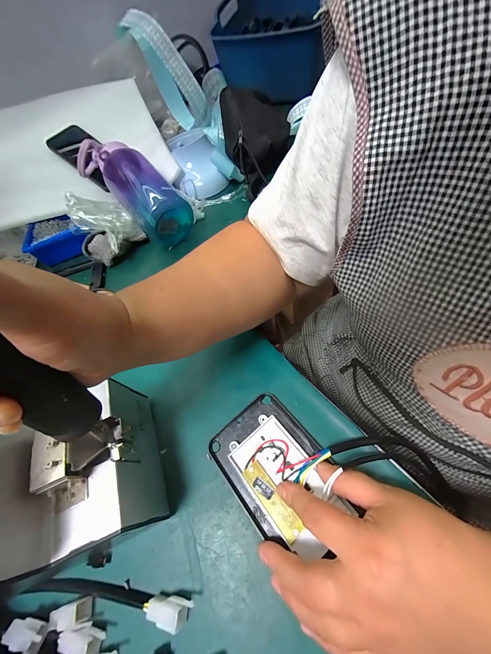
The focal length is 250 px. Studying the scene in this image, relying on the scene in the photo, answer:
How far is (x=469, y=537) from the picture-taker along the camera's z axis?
153mm

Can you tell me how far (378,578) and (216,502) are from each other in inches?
5.55

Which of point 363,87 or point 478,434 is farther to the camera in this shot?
point 478,434

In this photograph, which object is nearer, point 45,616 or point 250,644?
point 250,644

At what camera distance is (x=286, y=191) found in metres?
0.22

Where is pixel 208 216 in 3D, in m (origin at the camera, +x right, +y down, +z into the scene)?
(-0.072, -0.214, 0.481)

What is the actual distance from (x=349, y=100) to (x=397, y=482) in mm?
300

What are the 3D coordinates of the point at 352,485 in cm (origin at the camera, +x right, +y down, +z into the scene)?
(8.6, 12.8, 20.0)

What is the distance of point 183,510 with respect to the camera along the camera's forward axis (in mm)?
240

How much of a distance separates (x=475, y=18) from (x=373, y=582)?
309 millimetres

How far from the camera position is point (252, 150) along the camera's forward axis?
0.45 meters

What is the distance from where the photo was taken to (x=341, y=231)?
0.22m

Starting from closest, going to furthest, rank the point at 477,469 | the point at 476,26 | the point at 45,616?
the point at 476,26 → the point at 45,616 → the point at 477,469

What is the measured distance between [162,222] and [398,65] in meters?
0.34

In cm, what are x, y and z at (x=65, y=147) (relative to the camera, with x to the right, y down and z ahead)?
(-37.9, -37.8, 52.3)

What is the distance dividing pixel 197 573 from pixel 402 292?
0.29 meters

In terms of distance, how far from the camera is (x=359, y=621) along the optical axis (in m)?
0.15

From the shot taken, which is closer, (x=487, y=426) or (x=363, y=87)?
(x=363, y=87)

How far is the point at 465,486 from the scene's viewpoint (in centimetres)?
26.6

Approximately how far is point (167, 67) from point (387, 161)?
707 mm

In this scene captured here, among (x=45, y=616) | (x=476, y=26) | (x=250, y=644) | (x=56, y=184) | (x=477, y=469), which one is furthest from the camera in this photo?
(x=56, y=184)

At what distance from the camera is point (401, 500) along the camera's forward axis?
6.98 inches

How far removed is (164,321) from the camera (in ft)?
0.60
